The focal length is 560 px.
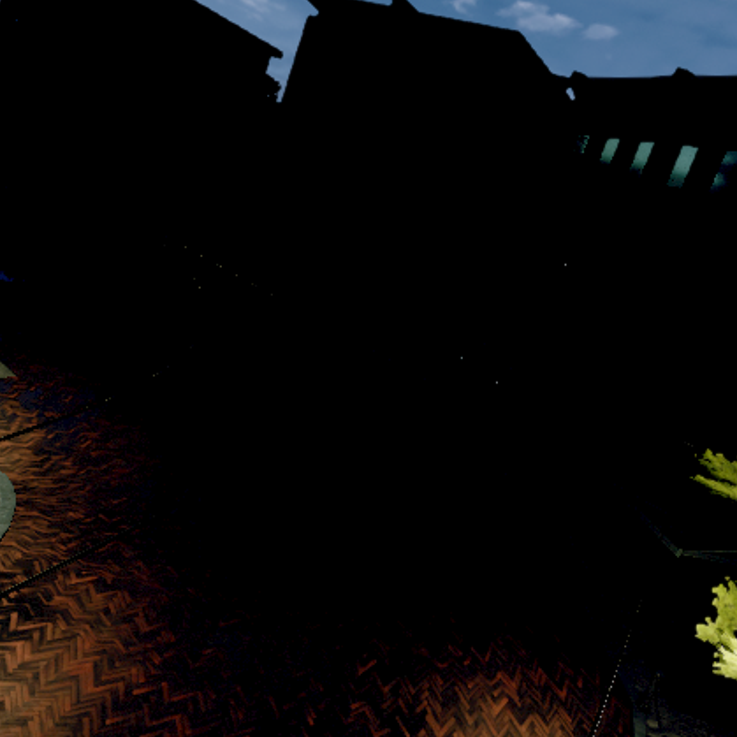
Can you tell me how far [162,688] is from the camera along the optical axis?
9.23 meters

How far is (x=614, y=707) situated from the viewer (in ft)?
37.2

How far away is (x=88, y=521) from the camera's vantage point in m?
11.9

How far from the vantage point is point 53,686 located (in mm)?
8839

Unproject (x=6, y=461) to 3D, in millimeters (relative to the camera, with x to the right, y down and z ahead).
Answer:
(-7121, 1693, 12750)

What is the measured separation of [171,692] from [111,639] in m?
1.30

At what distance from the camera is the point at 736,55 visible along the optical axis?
66911mm

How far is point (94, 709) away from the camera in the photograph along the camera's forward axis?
8.70 meters

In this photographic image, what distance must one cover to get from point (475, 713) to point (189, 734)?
467 cm

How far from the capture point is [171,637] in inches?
396

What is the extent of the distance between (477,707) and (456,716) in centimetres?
51

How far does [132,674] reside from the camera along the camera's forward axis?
9.30 metres

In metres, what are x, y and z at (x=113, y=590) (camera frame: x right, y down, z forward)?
(-4.10, 3.55, 10.60)

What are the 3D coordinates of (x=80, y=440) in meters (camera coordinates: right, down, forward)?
(-6.39, 1.45, 14.15)

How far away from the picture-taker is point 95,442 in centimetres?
1427
